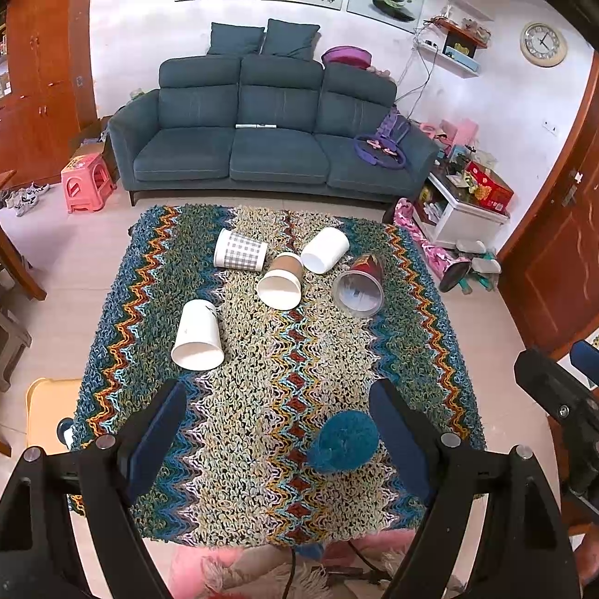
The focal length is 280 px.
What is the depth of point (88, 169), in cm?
133.6
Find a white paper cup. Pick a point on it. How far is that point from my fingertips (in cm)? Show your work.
Where the fingertips would meet: pixel (274, 381), depth ≈ 13.1 cm
White paper cup: pixel (196, 350), depth ≈ 36.5 cm
Ahead = object depth − fingertip depth = 36.5 − 13.1 = 23.4 cm
Right of the fingertips ≈ -10.5 cm
Down from the fingertips ≈ 2.2 cm
Distance = √(ahead² + right² + down²) = √(23.4² + (-10.5)² + 2.2²) = 25.7 cm
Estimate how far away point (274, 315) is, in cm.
45.8
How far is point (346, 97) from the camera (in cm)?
153.7
